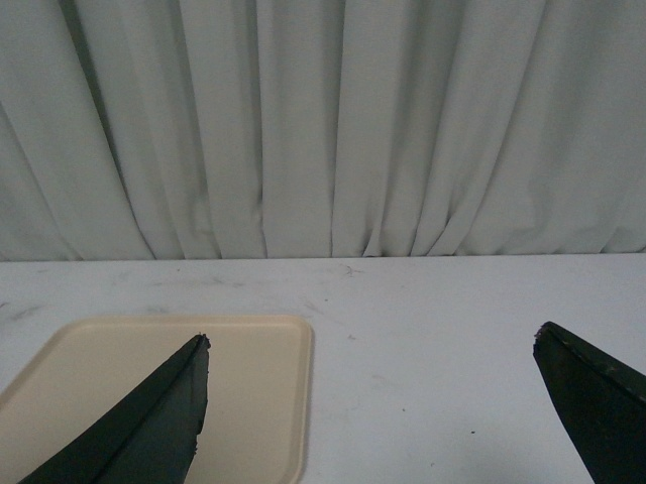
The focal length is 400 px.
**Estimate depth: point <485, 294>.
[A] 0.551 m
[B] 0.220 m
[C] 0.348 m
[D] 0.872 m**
A

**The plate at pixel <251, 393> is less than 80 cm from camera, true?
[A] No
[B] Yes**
B

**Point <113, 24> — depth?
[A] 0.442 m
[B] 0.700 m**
A

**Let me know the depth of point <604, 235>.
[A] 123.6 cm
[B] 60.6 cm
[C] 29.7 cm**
B

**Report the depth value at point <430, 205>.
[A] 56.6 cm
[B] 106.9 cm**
A

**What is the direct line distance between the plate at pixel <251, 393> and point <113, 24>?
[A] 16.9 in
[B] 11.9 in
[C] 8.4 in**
A

